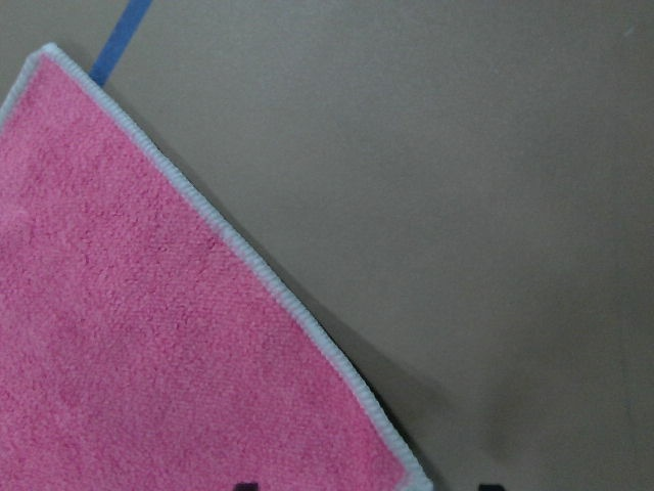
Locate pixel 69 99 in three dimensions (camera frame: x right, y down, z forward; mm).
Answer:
(-116, -65, 211)

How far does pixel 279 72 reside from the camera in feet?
0.593

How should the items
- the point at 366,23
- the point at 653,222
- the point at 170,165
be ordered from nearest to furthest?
1. the point at 653,222
2. the point at 366,23
3. the point at 170,165

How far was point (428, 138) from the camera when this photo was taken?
0.164 m

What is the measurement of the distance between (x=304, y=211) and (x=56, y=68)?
0.137 meters

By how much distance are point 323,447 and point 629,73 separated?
0.164 meters

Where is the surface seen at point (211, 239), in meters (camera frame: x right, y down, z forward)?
(-0.047, -0.002, 0.190)

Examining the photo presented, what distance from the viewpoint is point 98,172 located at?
0.207 metres

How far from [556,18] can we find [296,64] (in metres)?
0.090

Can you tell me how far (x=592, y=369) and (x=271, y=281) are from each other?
0.373 ft

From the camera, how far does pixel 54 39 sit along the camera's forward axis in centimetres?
21.4

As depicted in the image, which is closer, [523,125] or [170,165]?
[523,125]

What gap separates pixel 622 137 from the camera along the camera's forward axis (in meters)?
0.147

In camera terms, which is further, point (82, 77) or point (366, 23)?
point (82, 77)

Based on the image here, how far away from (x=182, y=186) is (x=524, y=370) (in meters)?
0.146

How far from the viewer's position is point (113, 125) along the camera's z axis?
0.668 feet

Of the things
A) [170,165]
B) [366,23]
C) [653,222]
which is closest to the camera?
[653,222]

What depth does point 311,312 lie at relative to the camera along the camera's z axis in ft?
0.586

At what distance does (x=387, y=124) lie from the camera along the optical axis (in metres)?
0.169

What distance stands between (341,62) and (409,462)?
14.4 centimetres

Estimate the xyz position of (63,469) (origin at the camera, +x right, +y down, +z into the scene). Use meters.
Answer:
(-0.121, 0.103, 0.215)

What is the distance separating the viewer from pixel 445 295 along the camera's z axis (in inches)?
6.44

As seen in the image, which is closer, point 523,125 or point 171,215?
point 523,125
